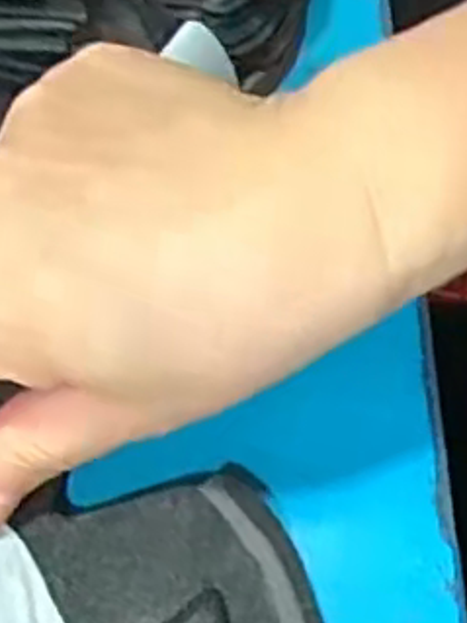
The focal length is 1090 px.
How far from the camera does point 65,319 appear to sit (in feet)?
0.720

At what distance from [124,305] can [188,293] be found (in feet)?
0.042

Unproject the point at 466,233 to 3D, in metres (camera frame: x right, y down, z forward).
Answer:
(0.050, -0.017, 0.229)

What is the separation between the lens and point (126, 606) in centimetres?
25.6

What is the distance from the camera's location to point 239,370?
8.94 inches

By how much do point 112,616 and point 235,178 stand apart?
0.349ft

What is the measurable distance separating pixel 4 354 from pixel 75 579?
0.223 ft

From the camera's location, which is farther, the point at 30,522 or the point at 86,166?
the point at 30,522

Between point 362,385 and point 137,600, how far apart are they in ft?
0.271

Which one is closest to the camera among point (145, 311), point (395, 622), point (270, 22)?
point (145, 311)

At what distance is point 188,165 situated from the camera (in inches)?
9.02

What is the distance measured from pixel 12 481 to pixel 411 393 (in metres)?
0.104

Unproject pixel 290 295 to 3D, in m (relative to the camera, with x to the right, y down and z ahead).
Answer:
(0.012, -0.003, 0.222)

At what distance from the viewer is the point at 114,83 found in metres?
0.240

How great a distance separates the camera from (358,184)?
0.724 feet

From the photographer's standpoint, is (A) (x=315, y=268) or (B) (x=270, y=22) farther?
(B) (x=270, y=22)

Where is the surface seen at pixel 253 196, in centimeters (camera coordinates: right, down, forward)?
(0.4, -2.3, 22.3)

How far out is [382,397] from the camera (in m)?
0.289

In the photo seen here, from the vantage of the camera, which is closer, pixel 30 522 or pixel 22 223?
pixel 22 223

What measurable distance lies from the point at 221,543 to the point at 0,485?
5.4cm

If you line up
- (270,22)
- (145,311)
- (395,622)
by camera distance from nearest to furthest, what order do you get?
(145,311) < (395,622) < (270,22)

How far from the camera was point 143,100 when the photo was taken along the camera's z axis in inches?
9.41

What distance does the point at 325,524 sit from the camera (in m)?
0.275
